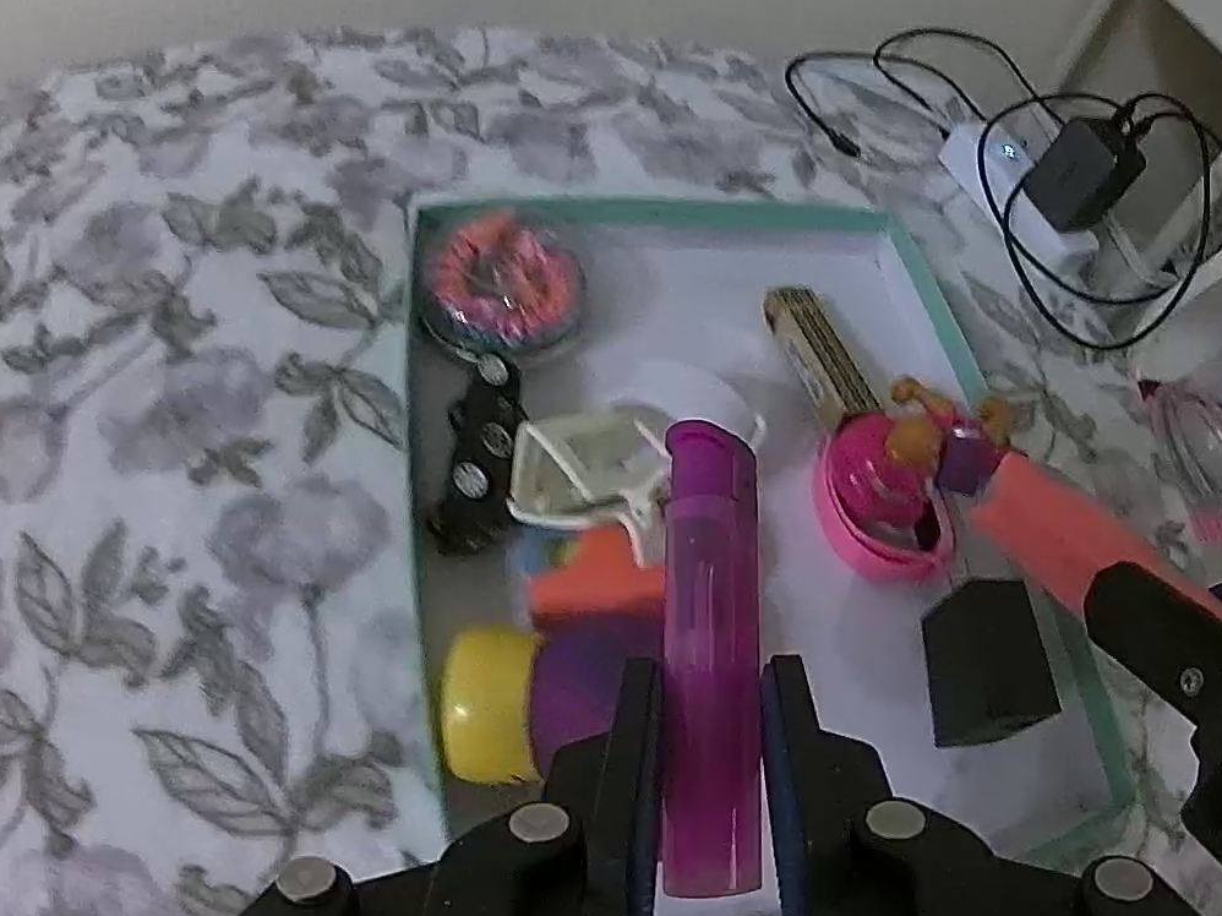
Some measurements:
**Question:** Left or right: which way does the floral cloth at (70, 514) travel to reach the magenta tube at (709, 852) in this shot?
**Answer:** Right

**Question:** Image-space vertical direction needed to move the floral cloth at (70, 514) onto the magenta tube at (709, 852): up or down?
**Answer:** Down

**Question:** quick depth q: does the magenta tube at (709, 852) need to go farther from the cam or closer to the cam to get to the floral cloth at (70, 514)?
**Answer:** Farther

